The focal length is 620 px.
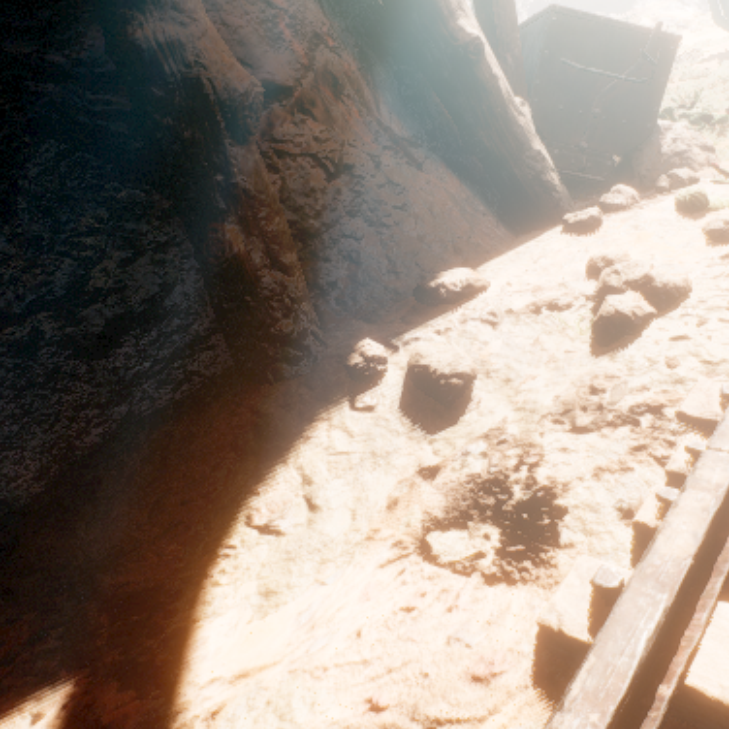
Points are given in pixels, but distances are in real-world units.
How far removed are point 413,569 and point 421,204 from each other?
2030 mm

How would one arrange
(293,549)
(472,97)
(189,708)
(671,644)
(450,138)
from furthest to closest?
(450,138)
(472,97)
(293,549)
(189,708)
(671,644)

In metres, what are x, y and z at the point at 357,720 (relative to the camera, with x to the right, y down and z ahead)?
(0.00, 0.70, 1.38)

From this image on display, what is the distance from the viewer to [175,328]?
2.79m

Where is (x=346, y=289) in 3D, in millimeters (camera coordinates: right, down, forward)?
(-80, -376, 3021)

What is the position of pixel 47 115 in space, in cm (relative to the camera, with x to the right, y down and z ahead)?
(-119, -96, 238)

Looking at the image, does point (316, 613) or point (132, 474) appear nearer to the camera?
point (316, 613)

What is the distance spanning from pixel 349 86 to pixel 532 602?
2522mm

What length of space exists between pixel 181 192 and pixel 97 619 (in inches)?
55.5

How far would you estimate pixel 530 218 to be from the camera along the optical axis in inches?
147

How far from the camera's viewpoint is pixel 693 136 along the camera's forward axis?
4.54 m

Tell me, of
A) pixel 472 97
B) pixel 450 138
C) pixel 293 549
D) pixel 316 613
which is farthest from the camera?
pixel 450 138

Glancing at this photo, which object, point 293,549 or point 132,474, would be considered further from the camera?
point 132,474

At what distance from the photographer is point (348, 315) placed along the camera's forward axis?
3.02 m

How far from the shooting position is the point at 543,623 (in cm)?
134

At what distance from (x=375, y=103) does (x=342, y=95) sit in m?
0.22

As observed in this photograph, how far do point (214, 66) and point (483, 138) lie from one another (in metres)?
1.71

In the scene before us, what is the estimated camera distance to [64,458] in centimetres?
261

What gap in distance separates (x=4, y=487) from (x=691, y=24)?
37.4m

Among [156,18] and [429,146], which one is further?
[429,146]

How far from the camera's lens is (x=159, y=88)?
2177mm

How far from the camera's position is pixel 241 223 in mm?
2399

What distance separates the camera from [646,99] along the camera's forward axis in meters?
4.22
